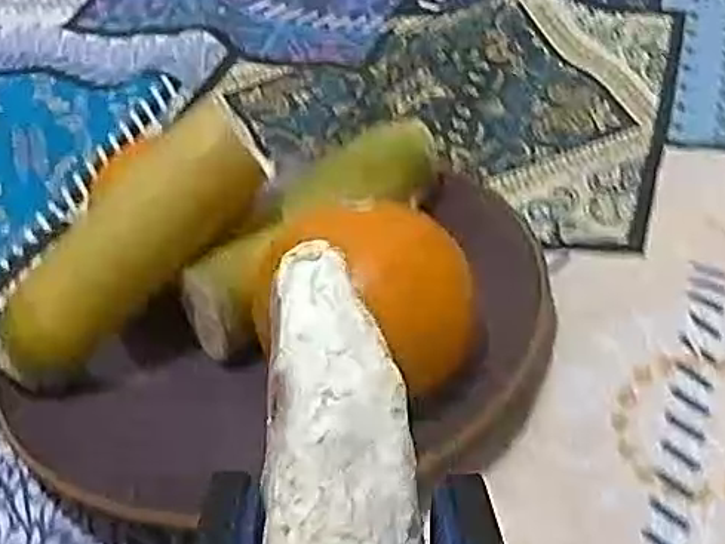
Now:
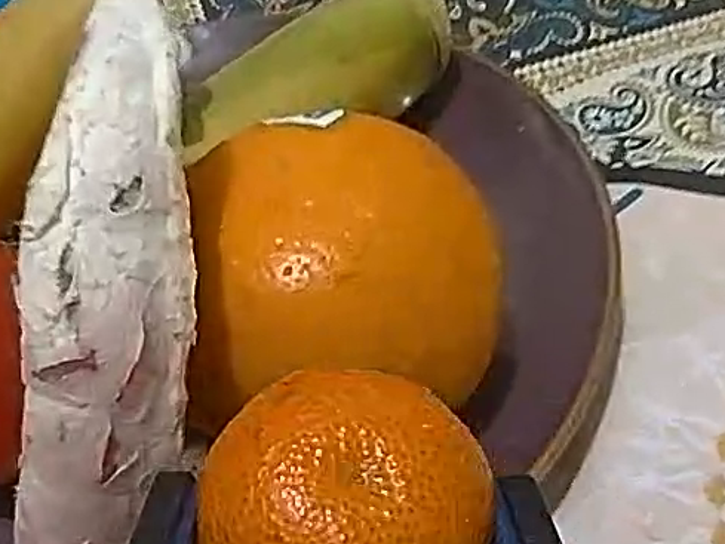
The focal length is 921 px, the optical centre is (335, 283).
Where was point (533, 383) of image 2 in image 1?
[497, 360]
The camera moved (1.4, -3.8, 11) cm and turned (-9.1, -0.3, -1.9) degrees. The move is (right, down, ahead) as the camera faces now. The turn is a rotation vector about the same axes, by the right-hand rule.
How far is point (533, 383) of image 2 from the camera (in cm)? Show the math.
Match in image 1: (497, 360)
Lens distortion: small
Without the rotation = (497, 360) rotated by (9.1, 0.3, 1.9) degrees = (502, 219)
Parallax in y = 219 − 383 = -164 px
Pixels from centre = 219 − 283 = -64 px
Depth = (focal length × move down − pixels from centre × move ahead) ÷ parallax = (921 × (-3.8) − (-64) × 11) ÷ (-164) = (-3499.8 − (-704)) ÷ (-164) = -2795.8 ÷ (-164) = 17.0 cm
